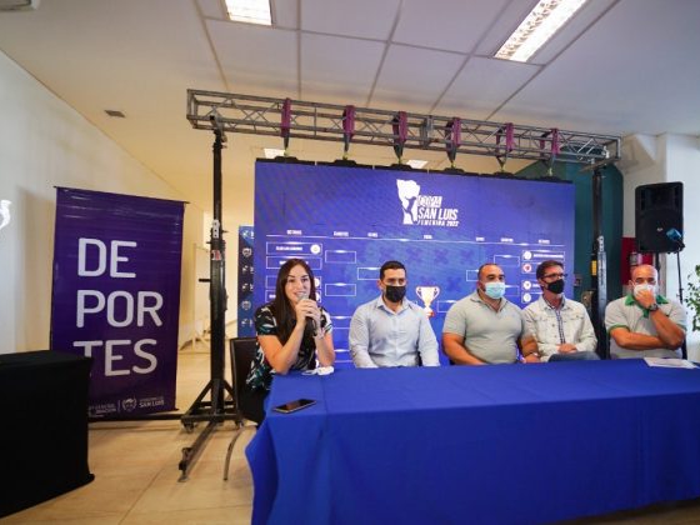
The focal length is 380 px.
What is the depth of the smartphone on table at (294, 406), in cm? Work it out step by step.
Edges: (276, 412), (314, 400)
True span ≈ 13.2 cm
Span in the image = √((314 - 276)² + (412 - 400)²) = 40 px
Depth = focal length · true span / span in the image = 380 · 13.2 / 40 = 125.4 cm
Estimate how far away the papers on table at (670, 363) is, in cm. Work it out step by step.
Edges: (644, 361), (696, 364)
True span ≈ 28.3 cm
Span in the image = √((696 - 644)² + (364 - 361)²) = 52 px
Depth = focal length · true span / span in the image = 380 · 28.3 / 52 = 206.8 cm
